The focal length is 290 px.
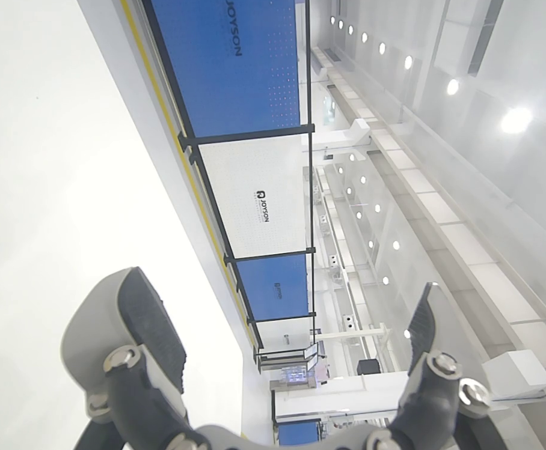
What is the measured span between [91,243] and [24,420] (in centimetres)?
16.4

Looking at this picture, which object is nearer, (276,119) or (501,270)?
(276,119)

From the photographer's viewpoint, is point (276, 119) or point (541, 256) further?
point (541, 256)

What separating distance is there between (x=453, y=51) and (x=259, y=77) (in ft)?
11.714

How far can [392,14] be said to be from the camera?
5.548 meters

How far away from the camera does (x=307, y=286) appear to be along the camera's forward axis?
126.24 inches

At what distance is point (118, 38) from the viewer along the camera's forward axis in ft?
5.258

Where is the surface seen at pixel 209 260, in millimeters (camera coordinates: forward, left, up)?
(2378, 549, -318)

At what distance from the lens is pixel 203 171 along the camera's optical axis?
7.457 feet

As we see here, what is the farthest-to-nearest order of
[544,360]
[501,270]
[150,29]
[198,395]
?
[501,270] > [544,360] > [150,29] > [198,395]

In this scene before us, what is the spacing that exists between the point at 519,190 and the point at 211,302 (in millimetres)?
3884

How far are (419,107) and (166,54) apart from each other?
4.379 metres

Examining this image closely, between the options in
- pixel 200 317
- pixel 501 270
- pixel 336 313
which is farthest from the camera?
pixel 336 313

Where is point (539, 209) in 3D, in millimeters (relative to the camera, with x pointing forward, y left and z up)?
(2836, -2898, 176)

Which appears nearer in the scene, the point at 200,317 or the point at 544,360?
the point at 200,317

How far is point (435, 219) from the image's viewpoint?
3965 millimetres

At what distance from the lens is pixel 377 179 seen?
5.853 m

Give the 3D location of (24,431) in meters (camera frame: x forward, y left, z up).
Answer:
(0.184, 0.186, -0.152)

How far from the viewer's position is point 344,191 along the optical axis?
6660 millimetres

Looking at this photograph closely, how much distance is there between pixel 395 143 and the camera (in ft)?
17.319

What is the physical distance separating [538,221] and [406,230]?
2166 mm

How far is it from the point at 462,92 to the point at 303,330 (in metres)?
3.982

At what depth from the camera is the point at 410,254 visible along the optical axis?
4820 mm
